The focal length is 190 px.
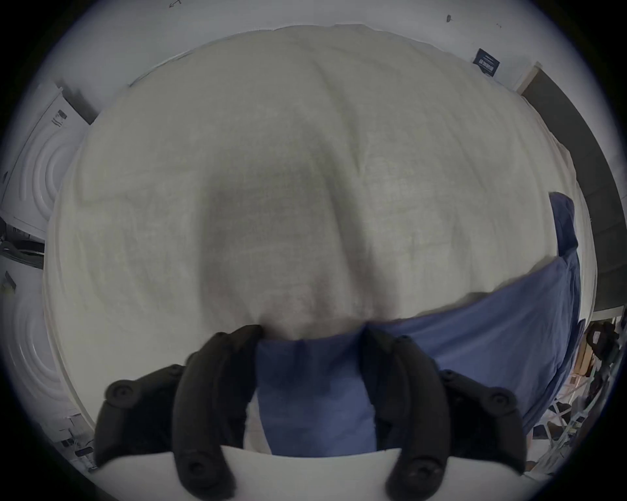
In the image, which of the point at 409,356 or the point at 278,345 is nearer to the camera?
the point at 409,356

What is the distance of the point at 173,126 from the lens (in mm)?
140

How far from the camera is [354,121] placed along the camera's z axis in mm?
123

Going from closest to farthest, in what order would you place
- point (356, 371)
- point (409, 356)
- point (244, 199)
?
point (409, 356)
point (356, 371)
point (244, 199)

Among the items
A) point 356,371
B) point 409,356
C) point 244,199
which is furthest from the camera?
point 244,199

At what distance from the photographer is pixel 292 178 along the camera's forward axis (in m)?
0.11

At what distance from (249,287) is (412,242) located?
3.96 inches

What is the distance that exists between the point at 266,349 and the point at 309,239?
70 millimetres

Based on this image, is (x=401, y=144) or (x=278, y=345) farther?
(x=401, y=144)

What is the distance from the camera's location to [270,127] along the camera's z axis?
12.5 centimetres

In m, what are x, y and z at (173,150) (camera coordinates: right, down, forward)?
(-0.138, -0.100, 0.129)

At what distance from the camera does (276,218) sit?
0.358 ft

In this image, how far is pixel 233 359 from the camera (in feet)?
0.23

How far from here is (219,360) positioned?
63 millimetres

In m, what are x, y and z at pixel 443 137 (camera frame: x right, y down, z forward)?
(0.118, -0.104, 0.120)

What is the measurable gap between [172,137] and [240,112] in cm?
8.2

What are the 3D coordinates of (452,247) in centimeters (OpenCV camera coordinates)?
(9.2, -0.3, 10.1)

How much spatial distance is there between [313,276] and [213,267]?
0.06m

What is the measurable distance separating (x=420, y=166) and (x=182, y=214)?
179 millimetres

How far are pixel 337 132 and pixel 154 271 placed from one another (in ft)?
0.57

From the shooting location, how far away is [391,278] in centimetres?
10.0

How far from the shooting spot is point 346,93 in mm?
133

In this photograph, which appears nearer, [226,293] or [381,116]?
[226,293]
